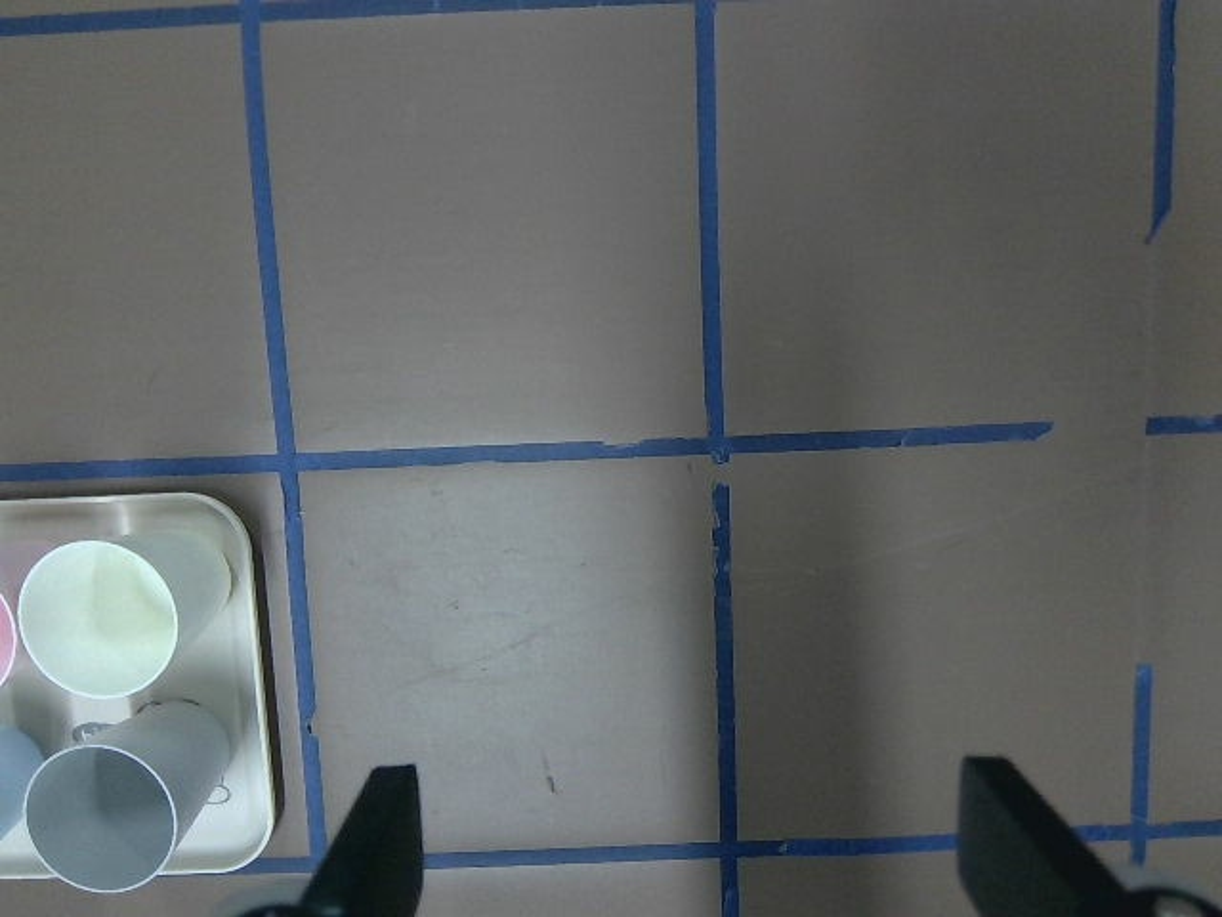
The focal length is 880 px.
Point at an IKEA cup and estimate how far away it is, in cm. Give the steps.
Pixel: (111, 803)
Edges: (101, 732), (167, 862)
Size in the image = sqrt((167 - 101)^2 + (862 - 732)^2) = 146 px
Real size ≈ 7.2 cm
Distance = focal length * real size / size in the image = 880 * 7.2 / 146 = 43.4 cm
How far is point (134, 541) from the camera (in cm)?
44.3
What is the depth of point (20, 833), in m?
0.513
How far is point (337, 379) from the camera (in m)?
0.486
